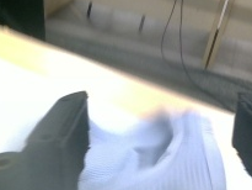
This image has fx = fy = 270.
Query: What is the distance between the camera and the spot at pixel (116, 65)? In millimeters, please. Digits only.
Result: 1515
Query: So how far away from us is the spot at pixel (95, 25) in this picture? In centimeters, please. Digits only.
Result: 179.9
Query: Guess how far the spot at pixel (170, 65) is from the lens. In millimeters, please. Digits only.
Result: 1532
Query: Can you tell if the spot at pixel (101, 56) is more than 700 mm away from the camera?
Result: yes
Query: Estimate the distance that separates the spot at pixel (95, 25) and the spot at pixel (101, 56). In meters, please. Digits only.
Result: 0.337
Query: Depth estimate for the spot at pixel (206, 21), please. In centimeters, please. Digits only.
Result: 135.1
